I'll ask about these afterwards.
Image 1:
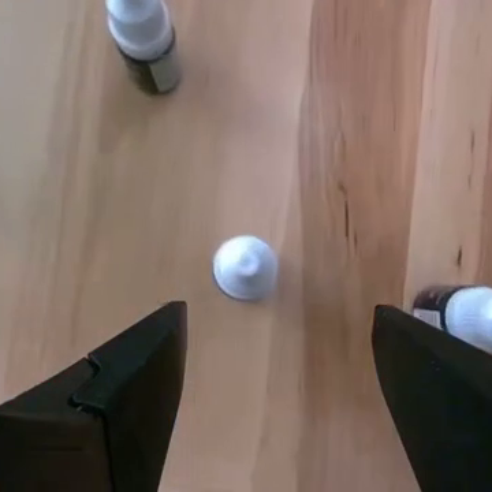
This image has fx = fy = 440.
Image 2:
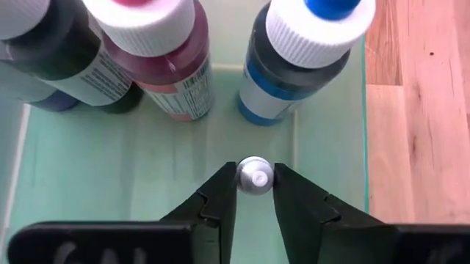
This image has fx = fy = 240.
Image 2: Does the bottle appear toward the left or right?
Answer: left
